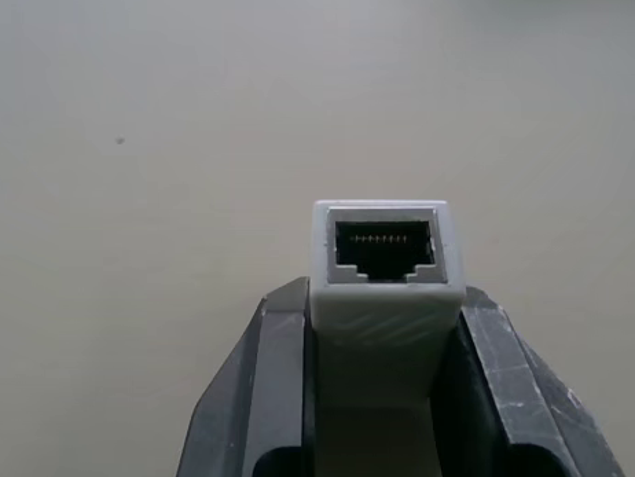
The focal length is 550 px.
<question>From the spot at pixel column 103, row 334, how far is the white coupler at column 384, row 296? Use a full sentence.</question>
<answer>The spot at pixel column 103, row 334 and the white coupler at column 384, row 296 are 0.061 m apart.</answer>
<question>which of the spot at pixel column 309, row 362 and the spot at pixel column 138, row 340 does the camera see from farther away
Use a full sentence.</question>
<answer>Out of the spot at pixel column 309, row 362 and the spot at pixel column 138, row 340, the one further from the camera is the spot at pixel column 138, row 340.</answer>
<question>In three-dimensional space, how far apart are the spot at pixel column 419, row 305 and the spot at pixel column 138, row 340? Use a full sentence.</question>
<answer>The spot at pixel column 138, row 340 lies at a distance from the spot at pixel column 419, row 305 of about 0.059 m.</answer>
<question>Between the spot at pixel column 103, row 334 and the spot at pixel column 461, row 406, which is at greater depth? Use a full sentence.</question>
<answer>Given the spot at pixel column 103, row 334 and the spot at pixel column 461, row 406, the farther one from the lens is the spot at pixel column 103, row 334.</answer>
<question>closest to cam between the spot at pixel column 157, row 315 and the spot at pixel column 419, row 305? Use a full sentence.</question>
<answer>In this photo, of the spot at pixel column 157, row 315 and the spot at pixel column 419, row 305, the one closer to the camera is the spot at pixel column 419, row 305.</answer>
